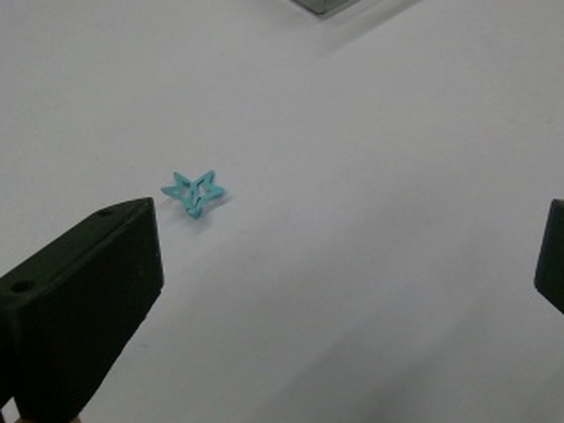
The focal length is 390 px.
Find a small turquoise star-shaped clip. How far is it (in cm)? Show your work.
Position in the image: (185, 192)
Opposite edges: (181, 203), (209, 170)
Size in the image = sqrt((209 - 181)^2 + (203 - 170)^2) = 43 px
Actual size: about 2.0 cm
Depth = focal length * actual size / size in the image = 390 * 2.0 / 43 = 18.1 cm
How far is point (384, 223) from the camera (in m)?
0.165
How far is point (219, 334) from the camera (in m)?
0.147
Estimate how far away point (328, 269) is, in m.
0.157
